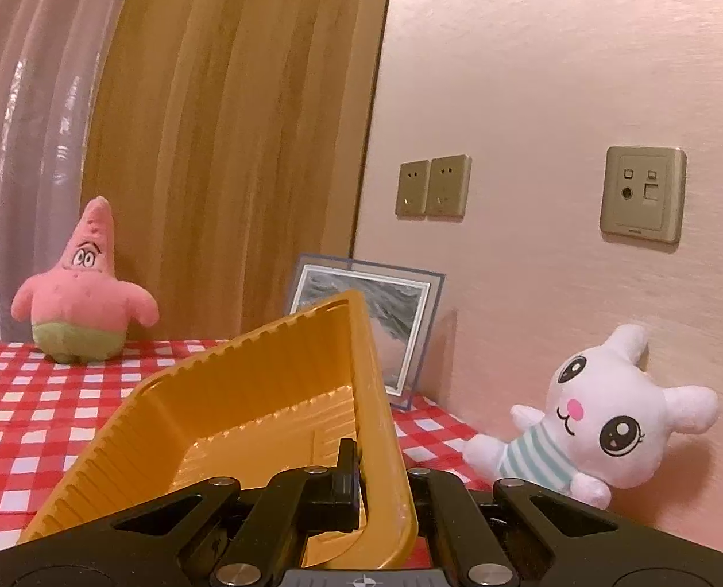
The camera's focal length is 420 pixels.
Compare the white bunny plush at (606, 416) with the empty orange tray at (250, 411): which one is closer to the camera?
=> The white bunny plush
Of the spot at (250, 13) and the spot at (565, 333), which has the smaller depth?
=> The spot at (565, 333)
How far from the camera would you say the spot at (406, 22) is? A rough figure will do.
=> About 690 millimetres
